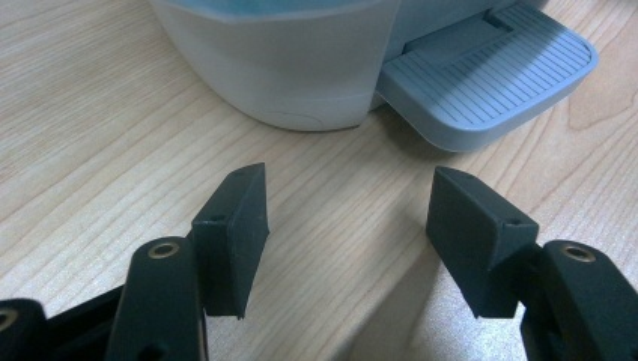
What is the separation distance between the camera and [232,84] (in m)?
0.107

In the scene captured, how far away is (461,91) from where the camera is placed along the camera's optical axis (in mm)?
96

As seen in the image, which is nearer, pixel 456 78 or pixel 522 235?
pixel 522 235

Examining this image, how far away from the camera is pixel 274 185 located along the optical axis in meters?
0.113

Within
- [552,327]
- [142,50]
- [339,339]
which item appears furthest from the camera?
[142,50]

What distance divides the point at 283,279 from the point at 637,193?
0.412 ft

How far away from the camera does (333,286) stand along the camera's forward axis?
0.097 metres

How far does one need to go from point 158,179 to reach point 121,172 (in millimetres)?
14

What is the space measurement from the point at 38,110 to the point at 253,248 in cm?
11.5

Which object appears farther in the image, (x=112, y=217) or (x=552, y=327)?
(x=112, y=217)

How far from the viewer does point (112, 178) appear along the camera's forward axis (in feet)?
0.372

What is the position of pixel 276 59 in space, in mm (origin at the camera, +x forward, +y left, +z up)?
(85, 11, 32)

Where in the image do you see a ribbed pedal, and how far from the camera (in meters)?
[491, 77], 0.099 meters

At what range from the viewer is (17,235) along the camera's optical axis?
10.3 centimetres

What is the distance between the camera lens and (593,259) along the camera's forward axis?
6.1 centimetres

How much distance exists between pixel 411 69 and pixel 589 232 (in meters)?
0.079

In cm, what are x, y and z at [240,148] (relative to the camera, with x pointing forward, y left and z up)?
(12.0, 2.9, 1.2)

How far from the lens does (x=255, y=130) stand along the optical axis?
0.407ft
